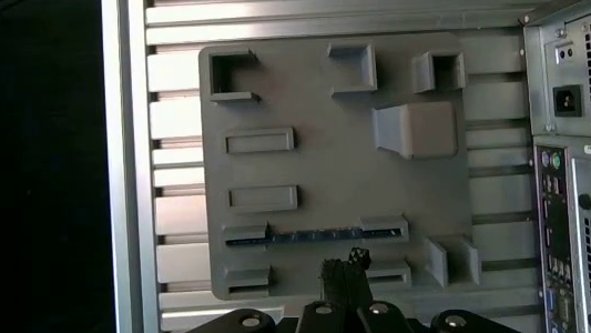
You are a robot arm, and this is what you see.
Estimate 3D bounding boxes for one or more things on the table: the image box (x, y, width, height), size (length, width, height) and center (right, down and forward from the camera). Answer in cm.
1. gray plastic board: [200, 32, 271, 267], [21.5, 20.7, 14.6], [3.3, 0.4, 29.9] cm

